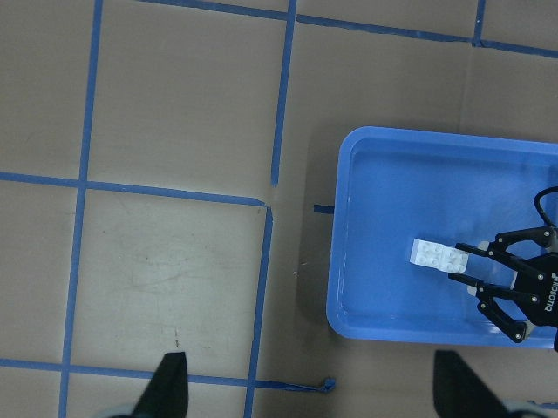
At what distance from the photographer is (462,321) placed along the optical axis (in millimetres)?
545

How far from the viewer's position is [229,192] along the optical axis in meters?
0.525

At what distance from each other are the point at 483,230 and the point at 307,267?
24.2cm

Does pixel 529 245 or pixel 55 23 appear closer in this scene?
pixel 55 23

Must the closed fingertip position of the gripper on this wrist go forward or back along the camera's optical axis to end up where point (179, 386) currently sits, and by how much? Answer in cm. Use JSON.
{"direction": "back", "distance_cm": 2.8}

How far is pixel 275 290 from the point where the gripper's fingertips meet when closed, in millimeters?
377

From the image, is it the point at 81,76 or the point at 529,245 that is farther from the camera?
the point at 529,245

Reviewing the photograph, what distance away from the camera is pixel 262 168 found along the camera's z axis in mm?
526

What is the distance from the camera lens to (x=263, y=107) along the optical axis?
522 millimetres

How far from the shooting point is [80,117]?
1.677ft

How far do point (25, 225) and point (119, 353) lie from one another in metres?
0.204

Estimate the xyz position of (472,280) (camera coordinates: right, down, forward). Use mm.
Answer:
(233, 86, 492)

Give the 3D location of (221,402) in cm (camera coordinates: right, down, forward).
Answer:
(-7.9, 25.5, 53.7)

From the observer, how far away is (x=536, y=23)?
535 millimetres

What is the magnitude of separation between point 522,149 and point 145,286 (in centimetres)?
51.3

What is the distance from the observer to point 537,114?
54.1 centimetres

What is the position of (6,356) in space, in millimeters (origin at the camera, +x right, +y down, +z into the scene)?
(-355, 189, 520)

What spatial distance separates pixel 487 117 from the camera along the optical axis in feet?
1.764

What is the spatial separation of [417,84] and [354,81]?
3.28 inches

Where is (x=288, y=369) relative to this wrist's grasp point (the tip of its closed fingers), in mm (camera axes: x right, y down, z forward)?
(-3, 155, 379)

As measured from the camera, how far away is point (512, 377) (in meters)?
0.556

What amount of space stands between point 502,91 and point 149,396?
57.8 cm

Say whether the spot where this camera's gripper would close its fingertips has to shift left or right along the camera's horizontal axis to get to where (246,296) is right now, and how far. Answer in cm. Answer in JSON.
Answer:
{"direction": "left", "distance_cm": 5.8}

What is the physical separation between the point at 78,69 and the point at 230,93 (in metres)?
0.192
